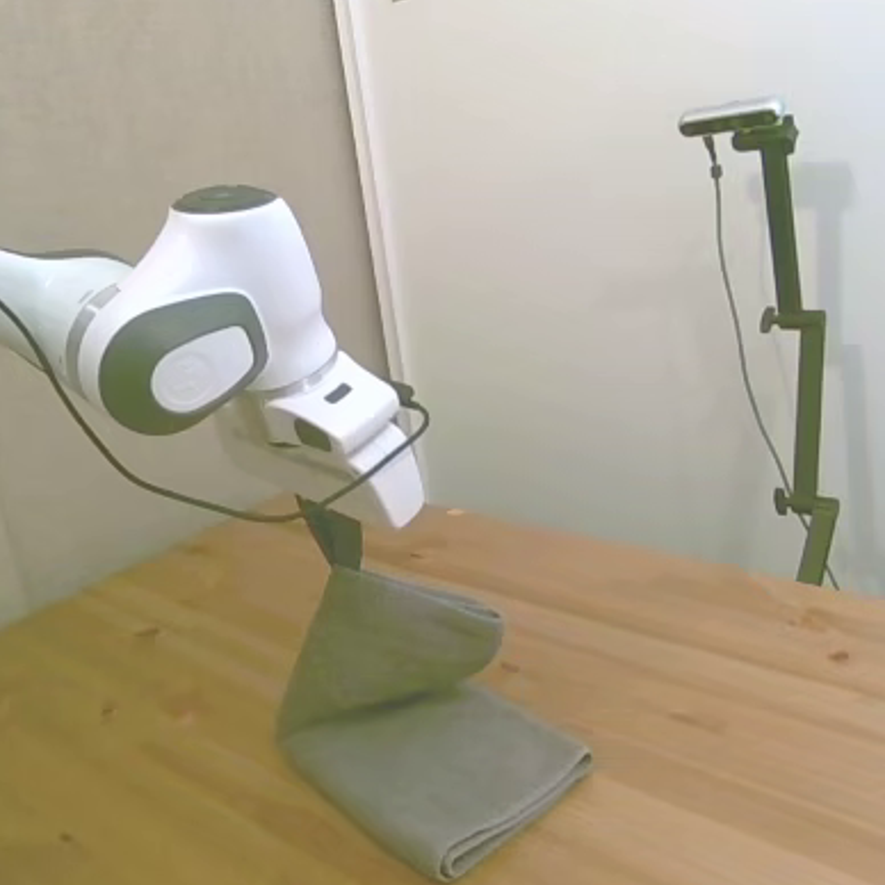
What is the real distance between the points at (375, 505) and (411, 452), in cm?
4.7
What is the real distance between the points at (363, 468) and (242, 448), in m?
0.159
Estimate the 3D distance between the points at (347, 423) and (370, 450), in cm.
2.8
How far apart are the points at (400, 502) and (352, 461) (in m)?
0.050
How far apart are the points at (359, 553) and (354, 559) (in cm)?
0.7
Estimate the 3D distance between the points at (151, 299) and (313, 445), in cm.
15.4
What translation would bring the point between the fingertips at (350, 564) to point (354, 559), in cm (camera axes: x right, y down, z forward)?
0.5, -0.6, -1.1
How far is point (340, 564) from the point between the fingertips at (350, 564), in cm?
1.7
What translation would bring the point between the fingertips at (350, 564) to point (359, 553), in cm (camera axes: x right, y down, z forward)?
0.9, -1.2, -0.9
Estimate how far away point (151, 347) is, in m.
0.532
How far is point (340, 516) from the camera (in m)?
0.723
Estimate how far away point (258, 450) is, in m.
0.724
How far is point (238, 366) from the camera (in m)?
0.571
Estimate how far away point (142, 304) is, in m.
0.543
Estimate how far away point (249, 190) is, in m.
0.590
